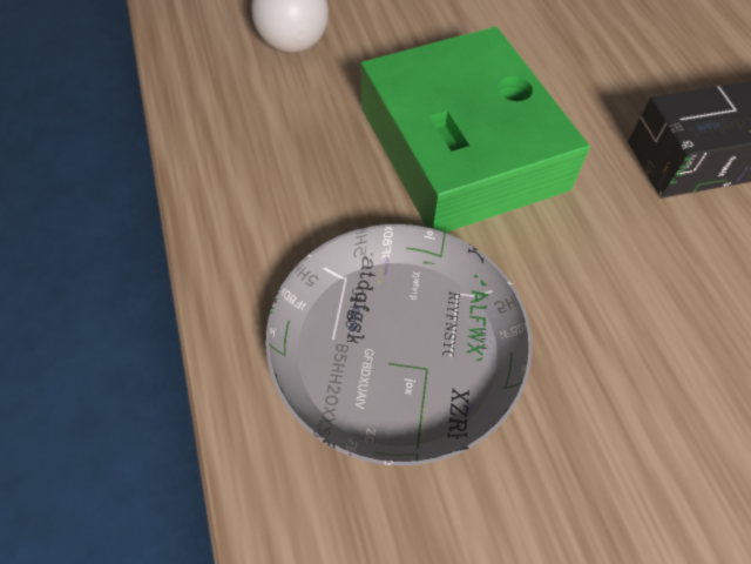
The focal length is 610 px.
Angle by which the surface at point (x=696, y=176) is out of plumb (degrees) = 0°
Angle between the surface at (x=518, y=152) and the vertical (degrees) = 90°
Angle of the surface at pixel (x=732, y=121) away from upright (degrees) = 90°
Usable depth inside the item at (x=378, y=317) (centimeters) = 1.5 centimetres
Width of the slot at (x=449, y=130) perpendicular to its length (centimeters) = 1.0 centimetres
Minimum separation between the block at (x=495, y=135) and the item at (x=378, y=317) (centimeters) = 0.8 centimetres
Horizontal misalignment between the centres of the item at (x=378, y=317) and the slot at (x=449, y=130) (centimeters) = 10.1 centimetres
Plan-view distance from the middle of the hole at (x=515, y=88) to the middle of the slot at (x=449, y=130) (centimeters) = 4.5 centimetres
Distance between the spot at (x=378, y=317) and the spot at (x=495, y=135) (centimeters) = 10.2 centimetres
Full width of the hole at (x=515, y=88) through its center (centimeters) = 1.7 centimetres
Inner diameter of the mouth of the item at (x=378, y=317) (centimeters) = 10.6 centimetres
